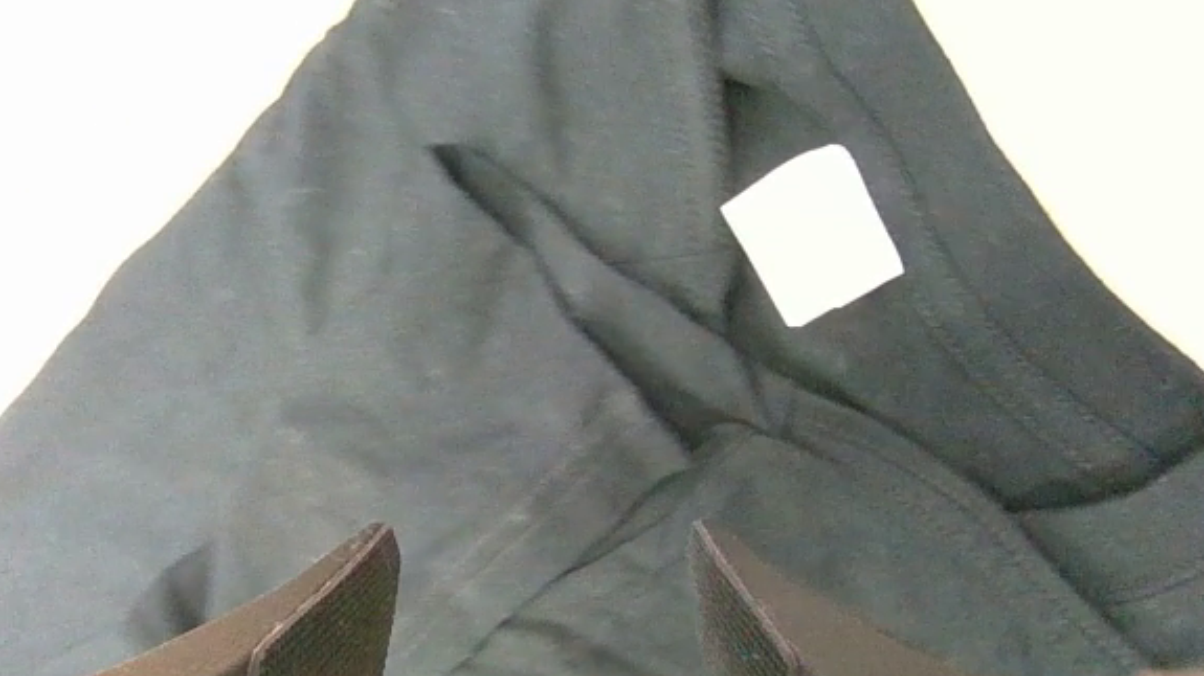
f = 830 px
Is a gripper opening of 0.48in too small to fit around the white neck label?
A) Yes
B) No
Answer: A)
Versus the white neck label, is the black cloth @ x=461, y=310 further right or further left in the image?
A) right
B) left
Answer: B)
